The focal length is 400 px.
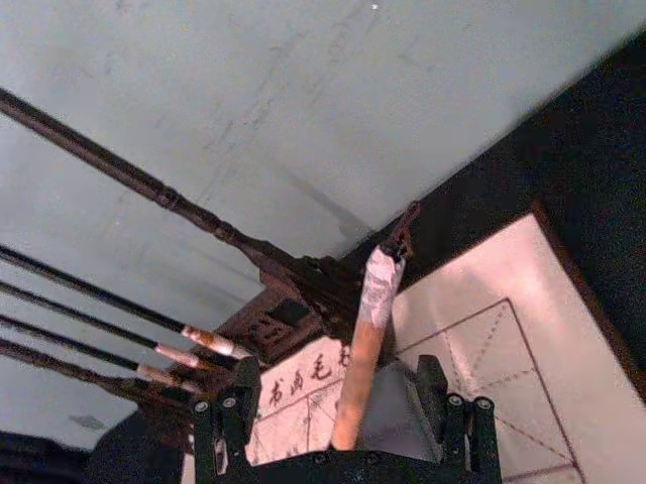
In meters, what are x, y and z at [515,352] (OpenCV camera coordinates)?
(0.119, 0.067, 0.241)

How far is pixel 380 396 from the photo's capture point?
0.22 m

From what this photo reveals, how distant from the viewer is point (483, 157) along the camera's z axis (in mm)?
351

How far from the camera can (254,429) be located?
41.5 centimetres

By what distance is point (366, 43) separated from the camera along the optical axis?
0.29 m

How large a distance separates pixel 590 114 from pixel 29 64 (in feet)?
1.38

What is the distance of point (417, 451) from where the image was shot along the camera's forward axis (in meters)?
0.19

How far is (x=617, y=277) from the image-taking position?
0.722ft

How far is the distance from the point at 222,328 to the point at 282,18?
0.24 m

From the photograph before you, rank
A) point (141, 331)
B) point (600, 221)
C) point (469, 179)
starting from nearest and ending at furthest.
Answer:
point (600, 221)
point (469, 179)
point (141, 331)

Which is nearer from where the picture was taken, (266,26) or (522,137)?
(266,26)

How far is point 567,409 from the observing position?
8.07 inches

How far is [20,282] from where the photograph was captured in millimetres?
488

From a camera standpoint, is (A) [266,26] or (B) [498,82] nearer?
(A) [266,26]

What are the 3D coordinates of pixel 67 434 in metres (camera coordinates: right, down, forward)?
(-0.546, 0.414, 0.848)

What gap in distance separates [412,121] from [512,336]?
0.19 m

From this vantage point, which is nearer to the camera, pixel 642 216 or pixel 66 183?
pixel 642 216

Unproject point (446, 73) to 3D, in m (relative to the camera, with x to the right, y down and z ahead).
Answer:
(0.099, -0.134, 0.311)

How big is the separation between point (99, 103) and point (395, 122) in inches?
9.68

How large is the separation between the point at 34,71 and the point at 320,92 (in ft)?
0.72

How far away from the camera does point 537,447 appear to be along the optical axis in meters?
0.21

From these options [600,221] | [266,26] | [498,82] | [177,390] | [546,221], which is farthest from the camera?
[177,390]

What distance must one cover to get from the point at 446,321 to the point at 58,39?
0.35m
